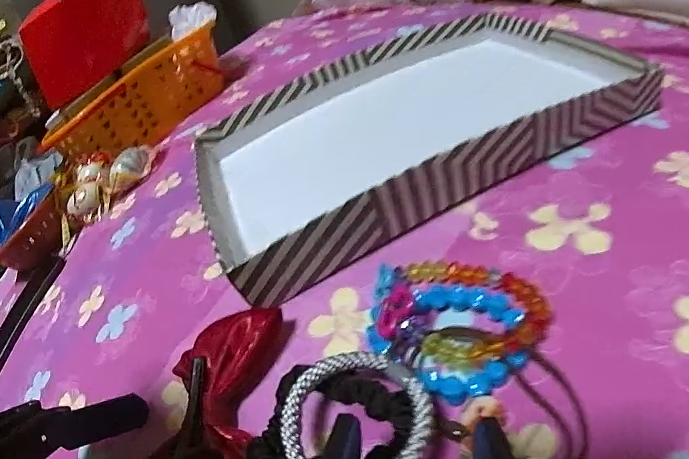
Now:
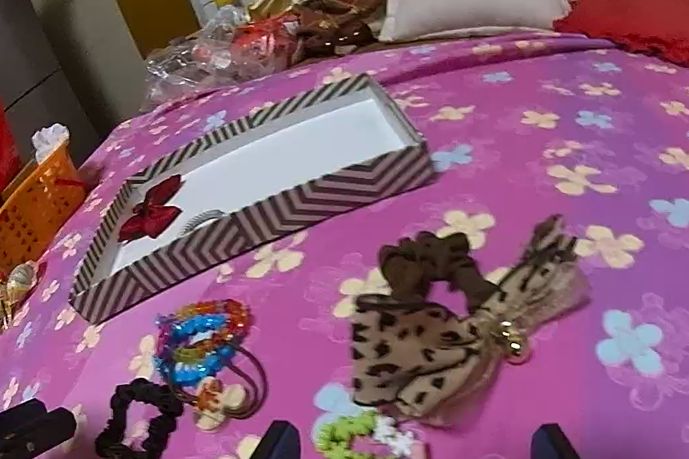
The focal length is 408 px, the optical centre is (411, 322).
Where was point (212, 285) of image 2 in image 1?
[464, 238]
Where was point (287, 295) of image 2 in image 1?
[599, 292]
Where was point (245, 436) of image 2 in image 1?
out of view
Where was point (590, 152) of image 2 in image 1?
out of view
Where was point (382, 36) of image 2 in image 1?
out of view
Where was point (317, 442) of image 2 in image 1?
out of view
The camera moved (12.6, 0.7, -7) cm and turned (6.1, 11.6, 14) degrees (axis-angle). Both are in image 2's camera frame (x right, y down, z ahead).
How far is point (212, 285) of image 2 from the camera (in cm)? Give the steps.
In image 1: (464, 238)
Lens distortion: too large to triangulate
Depth by eye ≈ 27.9 cm
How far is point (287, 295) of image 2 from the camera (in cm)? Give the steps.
In image 1: (599, 292)
Lens distortion: too large to triangulate
Depth by eye ≈ 25.4 cm
